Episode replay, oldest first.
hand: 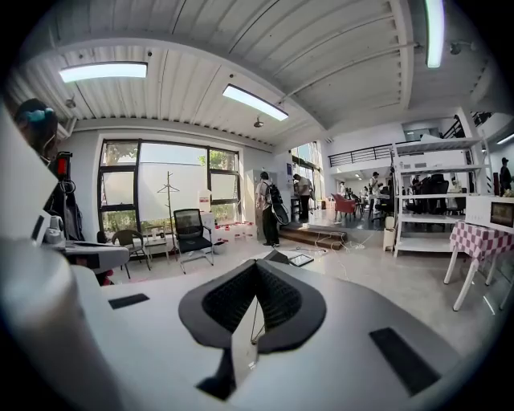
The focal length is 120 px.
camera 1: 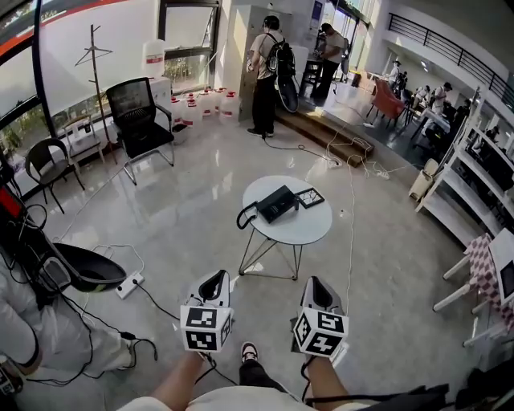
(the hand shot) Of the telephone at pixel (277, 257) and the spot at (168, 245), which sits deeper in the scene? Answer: spot at (168, 245)
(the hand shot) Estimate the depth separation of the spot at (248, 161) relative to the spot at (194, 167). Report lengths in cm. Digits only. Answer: 64
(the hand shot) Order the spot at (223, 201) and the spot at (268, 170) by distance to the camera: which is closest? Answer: spot at (223, 201)
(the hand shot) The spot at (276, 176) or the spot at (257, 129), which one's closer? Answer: spot at (257, 129)
